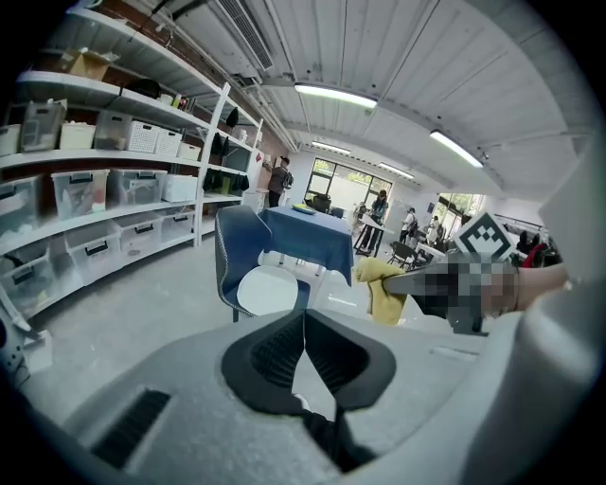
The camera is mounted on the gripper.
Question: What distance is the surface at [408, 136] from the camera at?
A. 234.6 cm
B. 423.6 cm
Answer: A

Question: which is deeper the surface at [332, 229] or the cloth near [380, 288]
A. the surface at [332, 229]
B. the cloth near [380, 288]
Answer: A

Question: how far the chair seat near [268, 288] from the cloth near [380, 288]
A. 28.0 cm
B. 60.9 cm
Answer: B

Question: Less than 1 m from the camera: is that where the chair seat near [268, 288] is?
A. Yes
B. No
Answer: A

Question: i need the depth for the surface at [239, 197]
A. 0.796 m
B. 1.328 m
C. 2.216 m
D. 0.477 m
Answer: C

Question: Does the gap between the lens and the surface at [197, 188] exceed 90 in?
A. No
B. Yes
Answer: A

